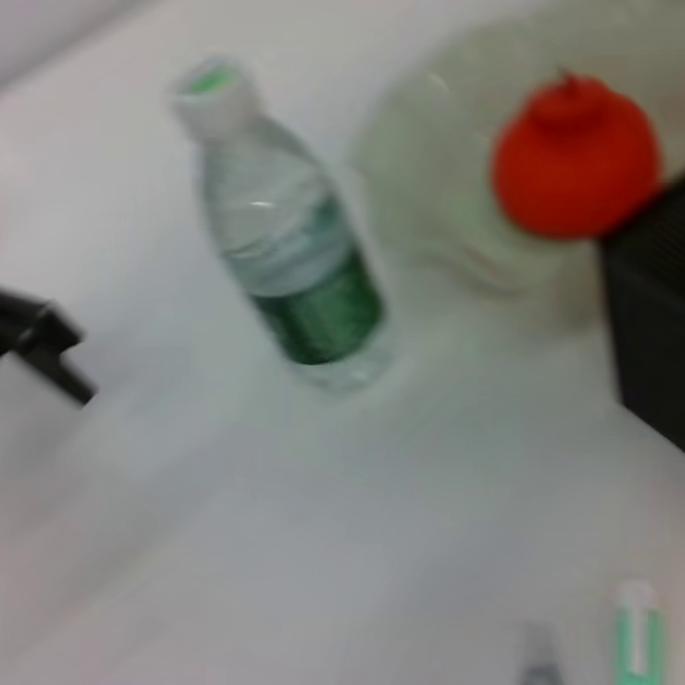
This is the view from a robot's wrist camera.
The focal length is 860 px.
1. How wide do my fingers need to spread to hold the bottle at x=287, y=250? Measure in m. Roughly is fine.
0.06 m
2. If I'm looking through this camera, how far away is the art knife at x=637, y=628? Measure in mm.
334 mm
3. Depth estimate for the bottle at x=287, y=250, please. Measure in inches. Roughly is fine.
15 in
